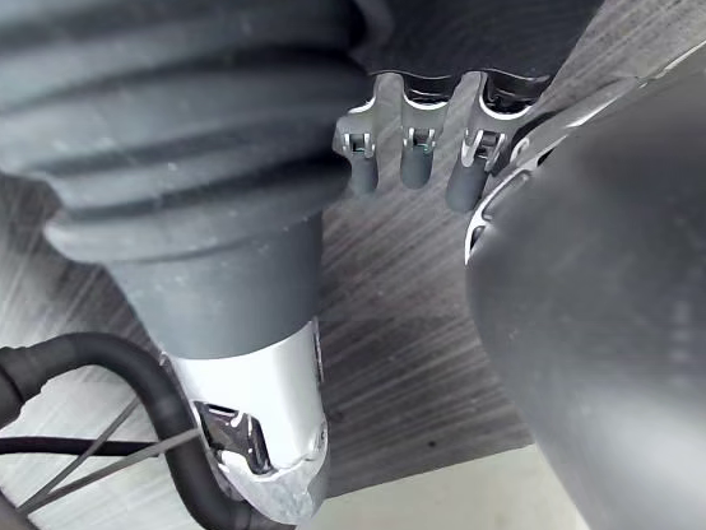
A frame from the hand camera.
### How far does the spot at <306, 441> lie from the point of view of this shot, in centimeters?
about 8.5 cm

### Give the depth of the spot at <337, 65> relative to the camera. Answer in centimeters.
about 5.0 cm

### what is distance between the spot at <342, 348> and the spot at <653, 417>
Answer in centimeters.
about 74.2 cm

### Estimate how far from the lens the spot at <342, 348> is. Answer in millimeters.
about 790 mm

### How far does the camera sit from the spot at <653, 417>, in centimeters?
about 6.6 cm

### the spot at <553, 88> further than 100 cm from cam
no

